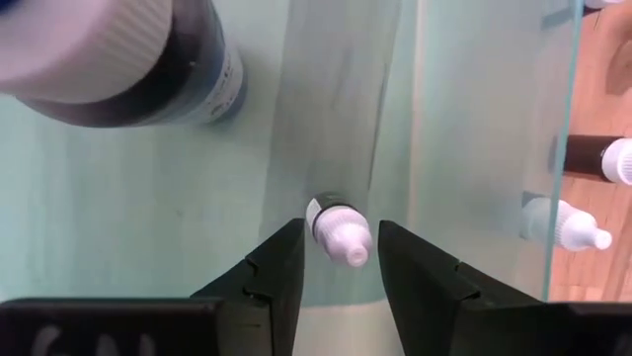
<question>distance from fingertips to the eleventh small bottle at [336, 226]?</question>
<answer>Something like 1.7cm.</answer>
